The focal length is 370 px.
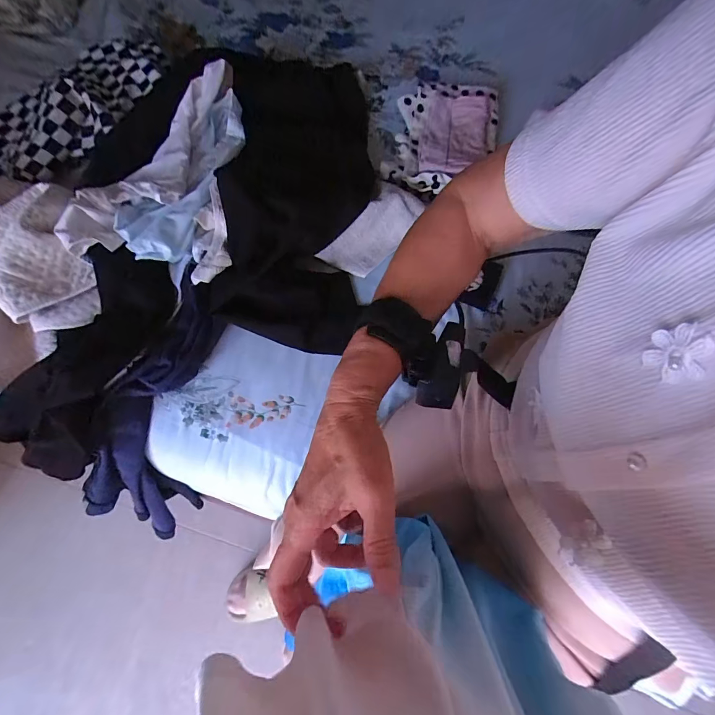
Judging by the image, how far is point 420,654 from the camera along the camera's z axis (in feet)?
0.605

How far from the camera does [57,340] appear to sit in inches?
19.71

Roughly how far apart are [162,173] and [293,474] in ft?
1.495

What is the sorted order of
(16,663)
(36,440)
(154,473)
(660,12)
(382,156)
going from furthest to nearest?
(660,12) > (16,663) > (382,156) > (154,473) > (36,440)

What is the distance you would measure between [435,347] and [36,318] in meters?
0.495

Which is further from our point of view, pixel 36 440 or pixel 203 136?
pixel 203 136

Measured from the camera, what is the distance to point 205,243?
0.525 meters

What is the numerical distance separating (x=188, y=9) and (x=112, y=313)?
724 millimetres

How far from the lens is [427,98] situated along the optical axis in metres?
0.648

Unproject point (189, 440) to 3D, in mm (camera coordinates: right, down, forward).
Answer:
(-234, 116, 513)

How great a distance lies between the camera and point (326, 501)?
0.737 ft

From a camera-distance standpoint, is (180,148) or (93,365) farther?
(180,148)

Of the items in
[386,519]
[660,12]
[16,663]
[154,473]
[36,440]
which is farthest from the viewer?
[660,12]

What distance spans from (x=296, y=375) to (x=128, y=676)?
0.819 m

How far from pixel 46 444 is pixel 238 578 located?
52.5 cm

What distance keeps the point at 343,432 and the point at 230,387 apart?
0.337m

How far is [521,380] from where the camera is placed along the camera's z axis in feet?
1.077

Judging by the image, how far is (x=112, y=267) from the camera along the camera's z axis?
490 millimetres

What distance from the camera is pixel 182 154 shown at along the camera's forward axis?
53.2 centimetres

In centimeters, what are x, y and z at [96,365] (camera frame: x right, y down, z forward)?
(-34.7, 1.0, 48.9)

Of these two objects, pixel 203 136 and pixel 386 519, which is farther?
pixel 203 136

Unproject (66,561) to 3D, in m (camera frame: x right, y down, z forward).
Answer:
(-0.683, 0.478, 0.866)

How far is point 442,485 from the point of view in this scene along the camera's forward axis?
1.358 feet
